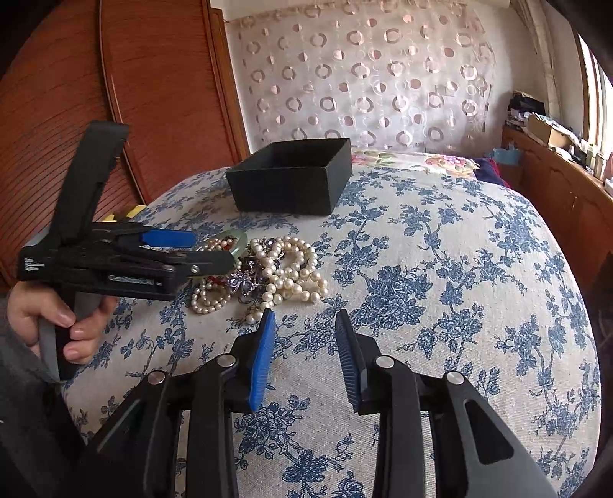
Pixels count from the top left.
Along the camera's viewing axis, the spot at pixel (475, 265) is 17 cm out.
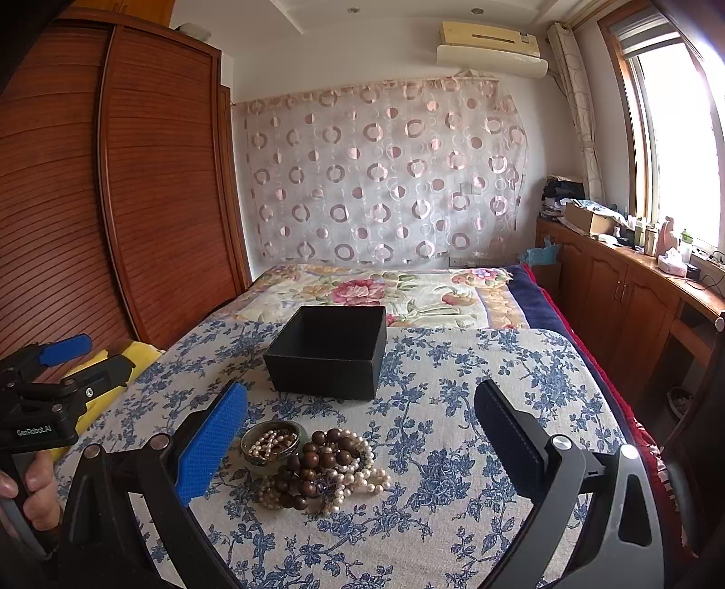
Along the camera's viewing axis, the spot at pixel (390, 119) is 176 cm out.
